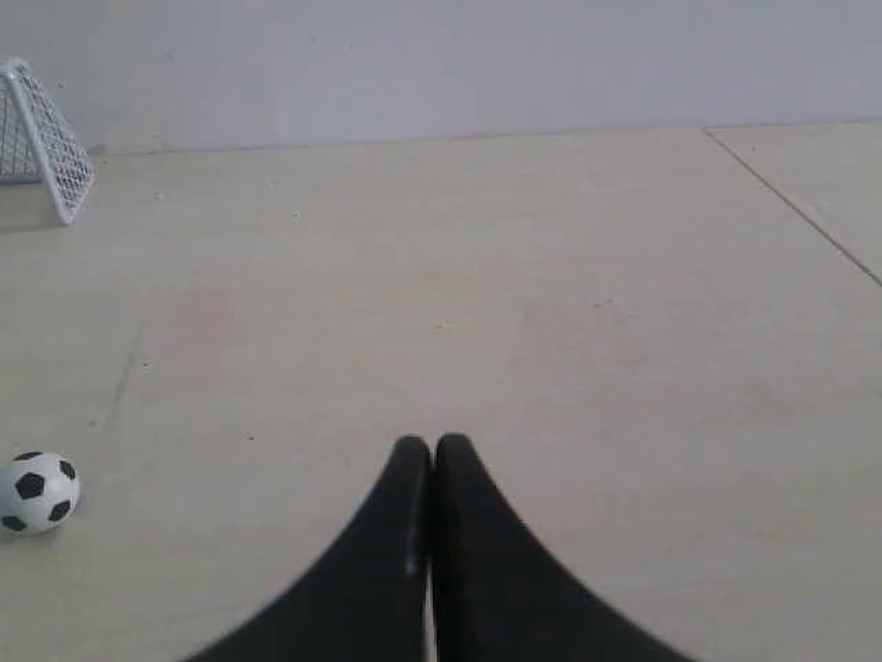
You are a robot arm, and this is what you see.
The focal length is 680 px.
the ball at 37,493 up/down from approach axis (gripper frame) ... down by 11 centimeters
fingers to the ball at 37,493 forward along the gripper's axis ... 15 centimeters
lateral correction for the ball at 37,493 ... left
